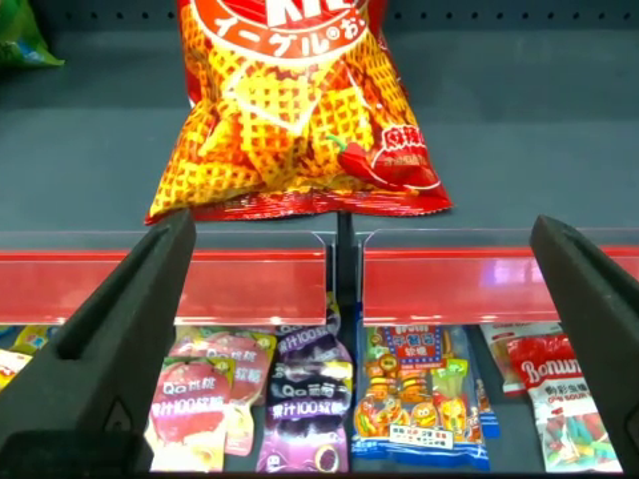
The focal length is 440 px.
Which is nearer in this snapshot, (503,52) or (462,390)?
(503,52)

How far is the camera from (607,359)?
0.088m

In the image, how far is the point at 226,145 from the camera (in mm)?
200

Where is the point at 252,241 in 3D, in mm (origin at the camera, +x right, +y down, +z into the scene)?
(-34, 1, 226)

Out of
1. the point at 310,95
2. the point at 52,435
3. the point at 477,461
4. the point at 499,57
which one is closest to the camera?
the point at 52,435

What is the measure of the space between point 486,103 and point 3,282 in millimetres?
327

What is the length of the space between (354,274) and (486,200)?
0.280 ft

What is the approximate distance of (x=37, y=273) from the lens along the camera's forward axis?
22.9cm

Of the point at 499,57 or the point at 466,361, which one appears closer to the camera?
the point at 499,57

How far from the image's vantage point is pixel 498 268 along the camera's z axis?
0.696 feet

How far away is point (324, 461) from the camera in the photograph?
58.0cm

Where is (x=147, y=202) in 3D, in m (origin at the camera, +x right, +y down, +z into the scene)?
(-0.099, -0.021, 0.254)

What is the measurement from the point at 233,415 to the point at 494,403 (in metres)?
0.364

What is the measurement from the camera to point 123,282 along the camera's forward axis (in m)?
0.096

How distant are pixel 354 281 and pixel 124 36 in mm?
363

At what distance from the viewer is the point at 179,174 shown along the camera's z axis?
21.1 cm

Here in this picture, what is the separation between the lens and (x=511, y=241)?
217 millimetres
